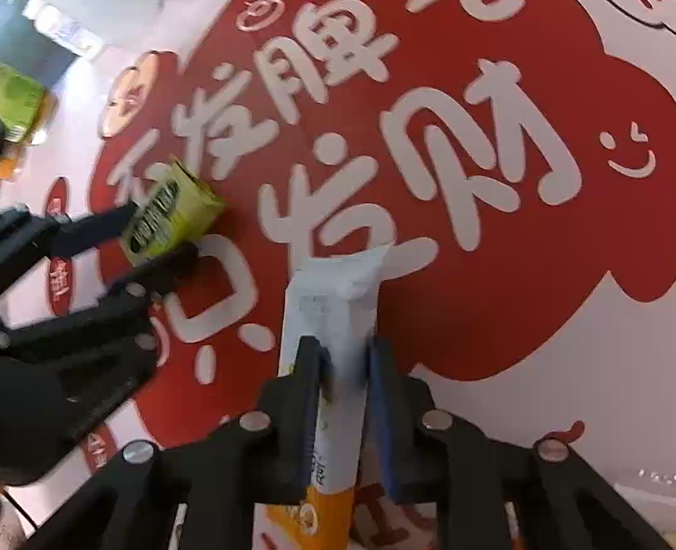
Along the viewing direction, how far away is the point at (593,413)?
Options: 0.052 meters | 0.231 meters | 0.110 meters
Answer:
0.110 meters
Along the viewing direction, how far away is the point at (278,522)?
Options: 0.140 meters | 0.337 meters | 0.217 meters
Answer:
0.140 meters
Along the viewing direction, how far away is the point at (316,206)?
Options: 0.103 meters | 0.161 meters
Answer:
0.161 meters
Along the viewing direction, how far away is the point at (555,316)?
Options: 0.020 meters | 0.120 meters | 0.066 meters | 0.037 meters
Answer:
0.120 meters
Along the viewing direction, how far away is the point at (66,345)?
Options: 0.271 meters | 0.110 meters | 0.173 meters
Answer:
0.110 meters
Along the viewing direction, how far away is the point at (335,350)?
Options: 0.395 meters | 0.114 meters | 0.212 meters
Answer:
0.114 meters
